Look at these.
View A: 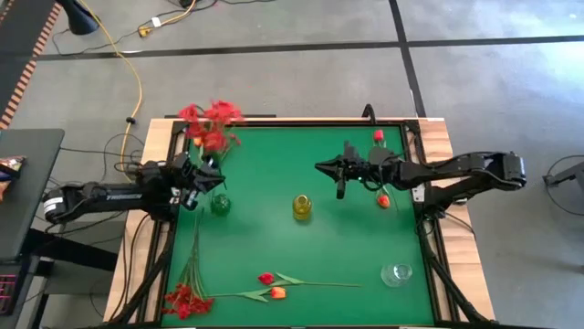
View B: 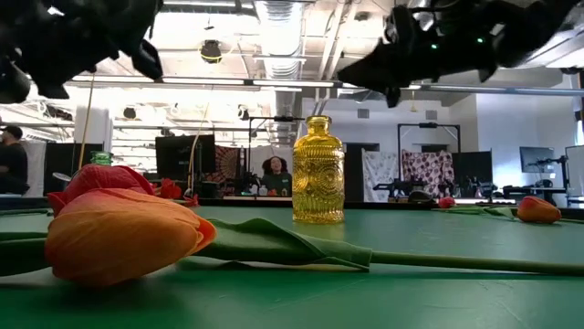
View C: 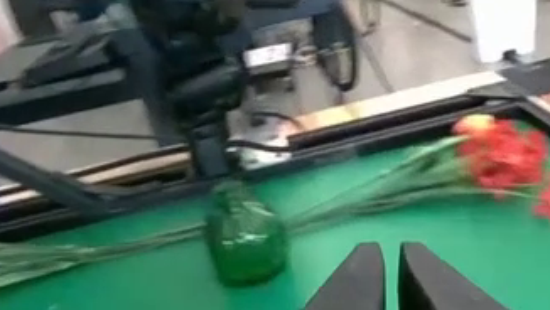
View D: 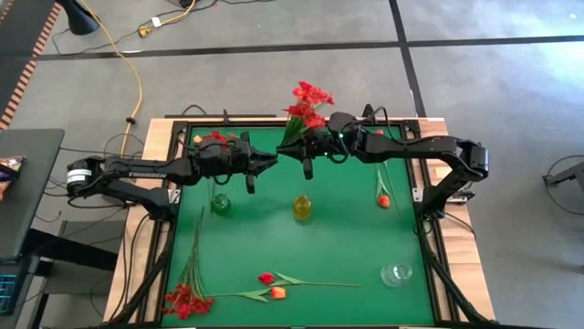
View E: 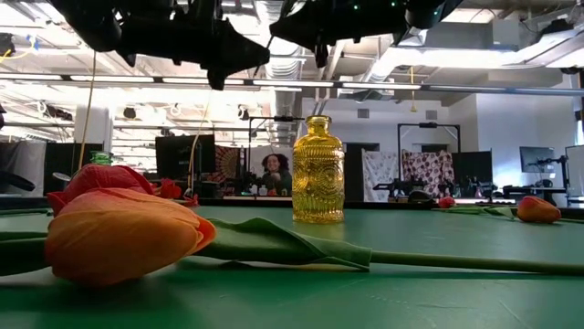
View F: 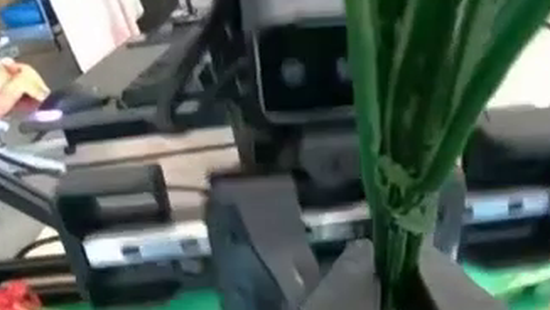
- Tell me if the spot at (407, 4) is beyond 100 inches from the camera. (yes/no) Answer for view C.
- Yes.
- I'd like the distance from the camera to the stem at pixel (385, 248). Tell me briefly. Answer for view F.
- It's 3.8 inches away.
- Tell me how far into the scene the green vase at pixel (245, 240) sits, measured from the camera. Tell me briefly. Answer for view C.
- 18.2 inches from the camera.
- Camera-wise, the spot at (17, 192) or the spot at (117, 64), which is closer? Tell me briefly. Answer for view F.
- The spot at (17, 192) sits closer.
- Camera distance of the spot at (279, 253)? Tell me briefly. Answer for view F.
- The spot at (279, 253) sits about 6.5 inches away.
